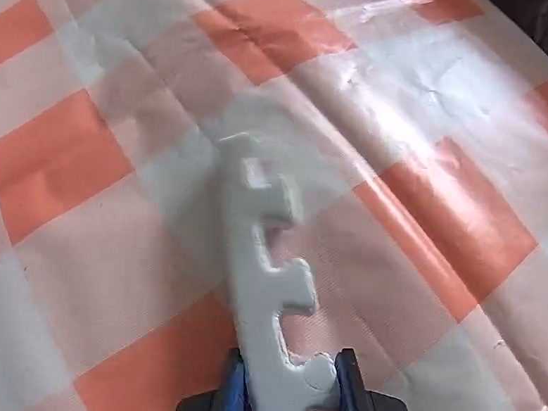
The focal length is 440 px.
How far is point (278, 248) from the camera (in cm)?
13.6
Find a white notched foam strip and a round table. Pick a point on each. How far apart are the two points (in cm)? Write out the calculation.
White notched foam strip: at (277, 291), depth ≈ 11.8 cm
Round table: at (13, 136), depth ≈ 15.5 cm
Gap across the image ≈ 13.3 cm
Depth gap = 15.5 - 11.8 = 3.7 cm
Distance = √(gap across the image² + depth gap²) = √(13.3² + 3.7²) = 13.8 cm
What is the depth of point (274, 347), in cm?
11.2
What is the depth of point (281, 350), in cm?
11.2
